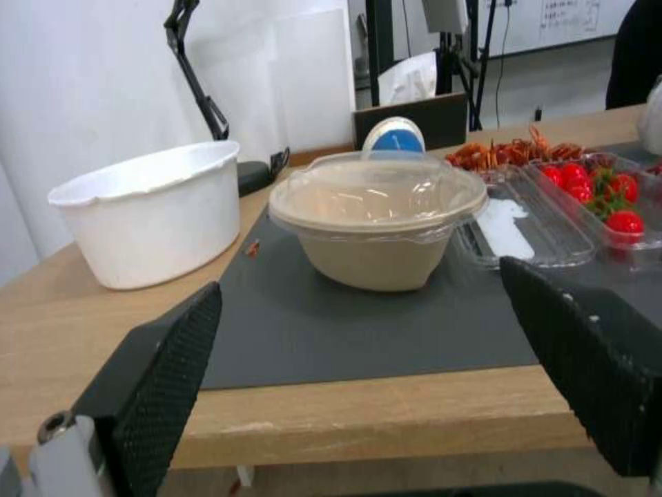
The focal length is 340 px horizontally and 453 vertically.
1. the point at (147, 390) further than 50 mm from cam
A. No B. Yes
B
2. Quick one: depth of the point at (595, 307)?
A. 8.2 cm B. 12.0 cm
A
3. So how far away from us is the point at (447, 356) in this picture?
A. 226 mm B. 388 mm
A
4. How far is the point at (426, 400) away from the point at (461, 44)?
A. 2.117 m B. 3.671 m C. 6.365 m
A
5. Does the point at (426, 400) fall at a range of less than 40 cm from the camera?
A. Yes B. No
A
